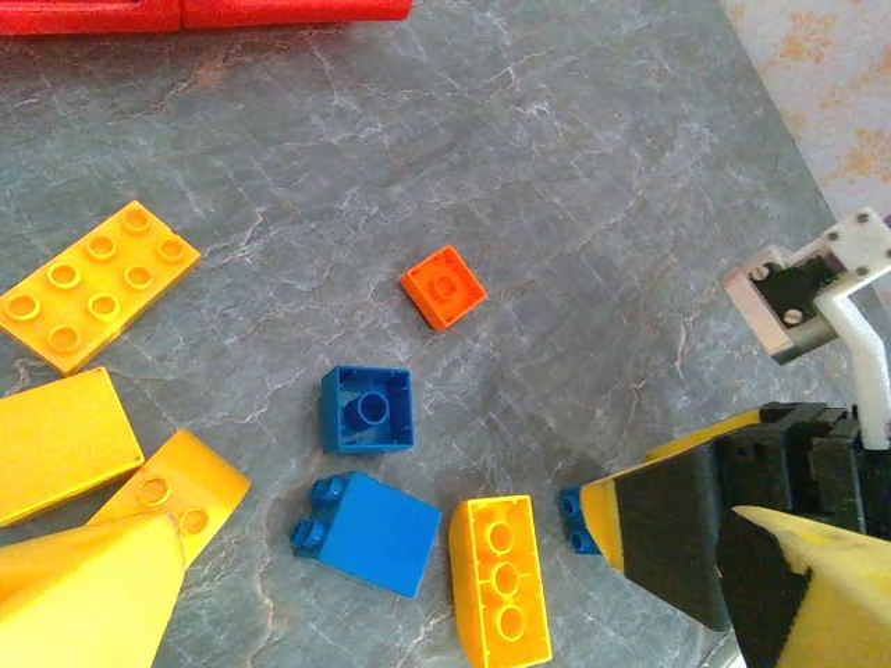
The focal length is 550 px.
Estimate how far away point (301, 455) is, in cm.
21.6
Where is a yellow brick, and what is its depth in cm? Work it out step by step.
Location: (73, 306)
Edge pixels: (27, 344), (164, 226)
Size in pixels = √((164 - 27)² + (344 - 226)²) = 181 px
Real size ≈ 6.2 cm
Distance from the camera = focal length · real size / size in pixels = 550 · 6.2 / 181 = 18.8 cm
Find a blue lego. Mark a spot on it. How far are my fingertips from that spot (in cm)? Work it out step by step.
Where the fingertips would meet: pixel (445, 538), depth ≈ 9.4 cm
Blue lego: pixel (366, 529), depth ≈ 18.8 cm
Forward = object depth - fingertip depth = 18.8 - 9.4 = 9.4 cm
Right of the fingertips ≈ -2.6 cm
Down from the fingertips ≈ 3.2 cm
Distance = √(forward² + right² + down²) = √(9.4² + (-2.6)² + 3.2²) = 10.3 cm
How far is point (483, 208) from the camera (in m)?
0.308
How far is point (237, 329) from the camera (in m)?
0.220
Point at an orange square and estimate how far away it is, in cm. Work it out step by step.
Location: (443, 288)
Edge pixels: (423, 260), (463, 315)
Size in pixels = √((463 - 423)² + (315 - 260)²) = 68 px
Real size ≈ 3.3 cm
Distance from the camera = focal length · real size / size in pixels = 550 · 3.3 / 68 = 26.7 cm
